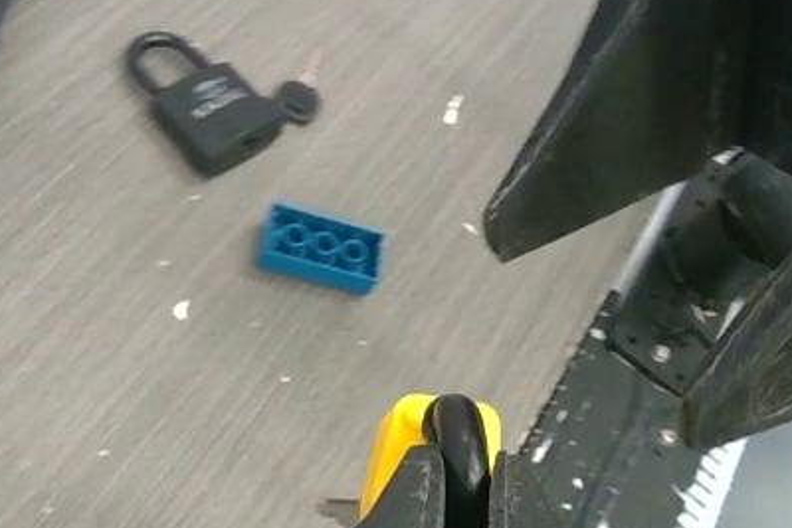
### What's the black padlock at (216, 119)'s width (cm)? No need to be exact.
5 centimetres

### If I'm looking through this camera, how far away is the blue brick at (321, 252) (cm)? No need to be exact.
46 centimetres

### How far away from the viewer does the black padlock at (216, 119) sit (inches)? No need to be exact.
18 inches

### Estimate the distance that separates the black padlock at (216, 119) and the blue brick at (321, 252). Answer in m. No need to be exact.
0.09 metres

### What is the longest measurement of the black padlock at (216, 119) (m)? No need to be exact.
0.09 metres

